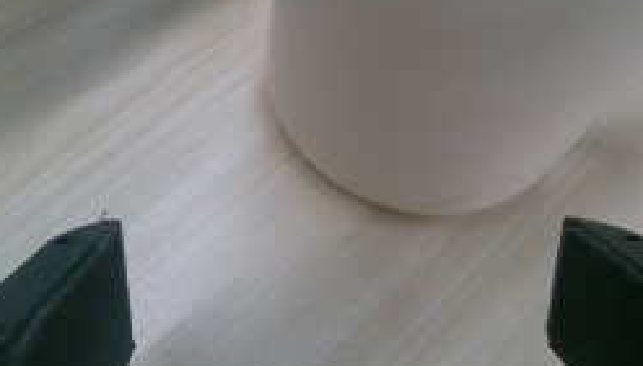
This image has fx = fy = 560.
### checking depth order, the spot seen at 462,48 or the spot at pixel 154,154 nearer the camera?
the spot seen at 462,48

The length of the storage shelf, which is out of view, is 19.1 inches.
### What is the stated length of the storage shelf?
19.1 inches

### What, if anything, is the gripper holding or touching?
Nothing

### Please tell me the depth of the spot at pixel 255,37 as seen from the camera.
about 6.7 inches

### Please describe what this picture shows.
The picture shows the lower part of a smooth, pale, rounded object on a light wood-grain surface, with two dark gripper fingers at the lower left and right edges.

